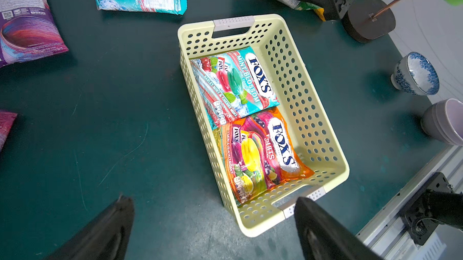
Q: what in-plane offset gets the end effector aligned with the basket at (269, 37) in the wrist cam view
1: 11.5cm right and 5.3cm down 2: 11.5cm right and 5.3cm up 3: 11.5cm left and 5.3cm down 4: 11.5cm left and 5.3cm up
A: 2
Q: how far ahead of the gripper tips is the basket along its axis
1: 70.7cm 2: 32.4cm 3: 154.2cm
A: 2
